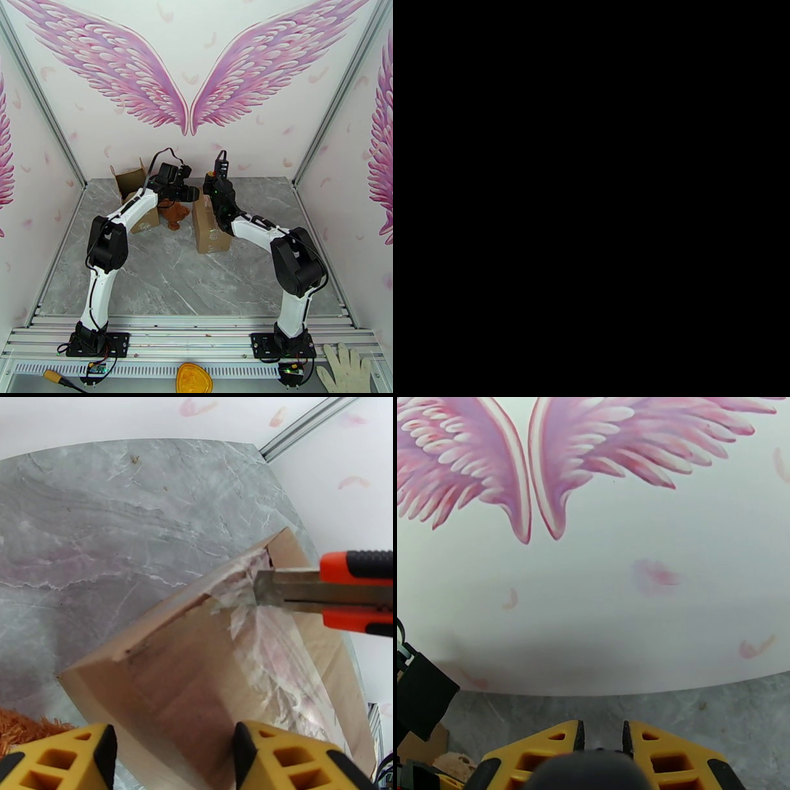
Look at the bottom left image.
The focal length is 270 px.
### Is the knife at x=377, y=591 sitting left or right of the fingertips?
right

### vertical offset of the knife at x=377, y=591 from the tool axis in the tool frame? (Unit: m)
up: 0.06

